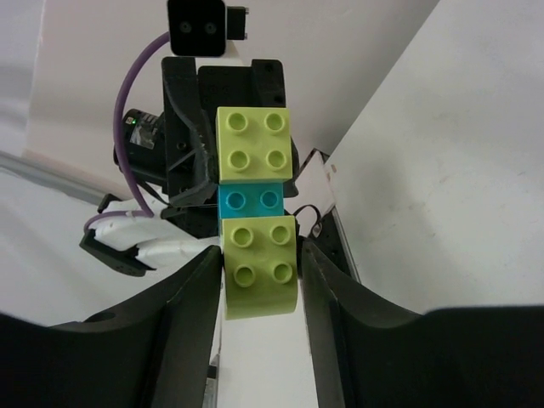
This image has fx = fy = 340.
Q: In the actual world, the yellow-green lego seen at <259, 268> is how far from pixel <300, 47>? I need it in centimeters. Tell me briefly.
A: Between the yellow-green lego seen at <259, 268> and pixel <300, 47>, the distance is 57.3 cm.
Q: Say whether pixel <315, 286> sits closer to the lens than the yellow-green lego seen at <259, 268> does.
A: Yes.
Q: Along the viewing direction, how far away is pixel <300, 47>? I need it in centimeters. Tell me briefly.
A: Looking through the camera, pixel <300, 47> is about 61.1 cm away.
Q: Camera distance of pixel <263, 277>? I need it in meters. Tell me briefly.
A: The distance from the camera to pixel <263, 277> is 0.137 m.
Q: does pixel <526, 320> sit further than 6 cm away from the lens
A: No.
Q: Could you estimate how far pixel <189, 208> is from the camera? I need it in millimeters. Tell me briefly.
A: Pixel <189, 208> is at a depth of 347 mm.
